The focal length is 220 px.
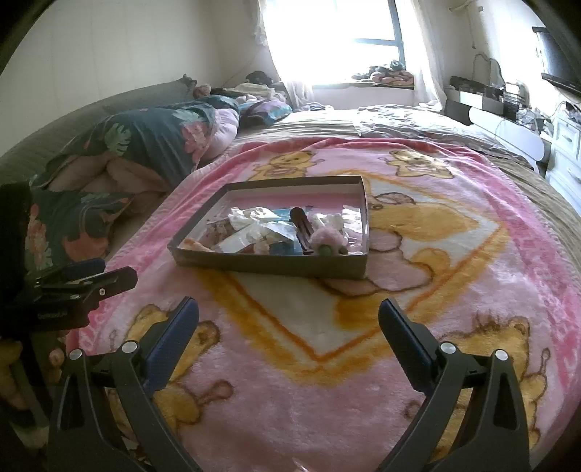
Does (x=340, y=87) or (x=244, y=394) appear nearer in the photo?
(x=244, y=394)

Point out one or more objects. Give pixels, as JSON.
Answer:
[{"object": "window", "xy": [348, 32]}]

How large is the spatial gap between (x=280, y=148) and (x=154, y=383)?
755mm

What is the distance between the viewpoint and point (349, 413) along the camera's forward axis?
0.139 m

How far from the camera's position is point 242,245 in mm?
323

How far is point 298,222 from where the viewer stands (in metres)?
0.350

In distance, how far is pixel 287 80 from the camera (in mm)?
2206

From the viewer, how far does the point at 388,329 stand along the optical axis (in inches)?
3.81

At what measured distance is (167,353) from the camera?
0.245ft

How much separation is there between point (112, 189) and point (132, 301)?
46.6cm

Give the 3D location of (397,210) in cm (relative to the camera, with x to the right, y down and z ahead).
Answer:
(19.4, -5.0, 36.2)

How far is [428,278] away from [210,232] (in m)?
0.333

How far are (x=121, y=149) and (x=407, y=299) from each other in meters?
0.691

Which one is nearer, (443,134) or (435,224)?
(435,224)

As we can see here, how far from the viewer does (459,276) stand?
224 millimetres

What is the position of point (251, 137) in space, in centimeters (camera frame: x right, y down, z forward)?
(-19.5, -53.3, 107.6)

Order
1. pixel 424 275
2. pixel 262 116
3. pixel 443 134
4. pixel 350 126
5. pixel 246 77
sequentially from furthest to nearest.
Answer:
pixel 246 77, pixel 262 116, pixel 350 126, pixel 443 134, pixel 424 275

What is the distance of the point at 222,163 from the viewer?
693mm
